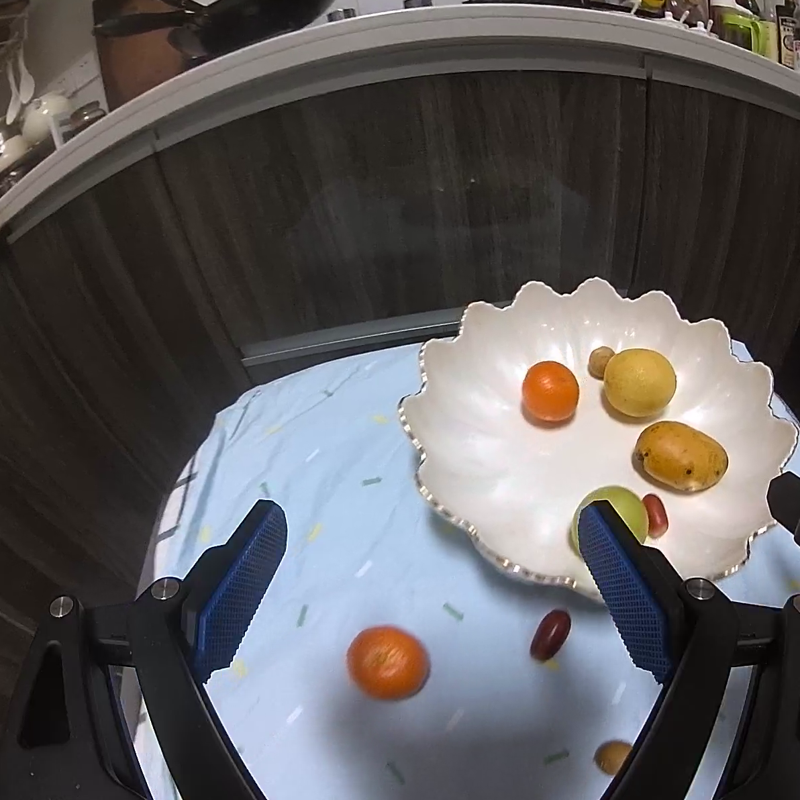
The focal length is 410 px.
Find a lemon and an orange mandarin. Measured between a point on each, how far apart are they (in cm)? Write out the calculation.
Lemon: at (639, 382), depth ≈ 28.2 cm
Orange mandarin: at (550, 390), depth ≈ 30.0 cm
Difference across the image ≈ 6.8 cm
Depth difference = 30.0 - 28.2 = 1.8 cm
Straight-line distance = √(difference across the image² + depth difference²) = √(6.8² + 1.8²) = 7.0 cm
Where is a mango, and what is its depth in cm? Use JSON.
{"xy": [680, 456], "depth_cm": 24.3}
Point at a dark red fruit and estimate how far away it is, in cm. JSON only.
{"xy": [550, 633], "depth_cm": 20.0}
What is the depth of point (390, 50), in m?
0.313
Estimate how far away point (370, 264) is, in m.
0.493
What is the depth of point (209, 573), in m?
0.074
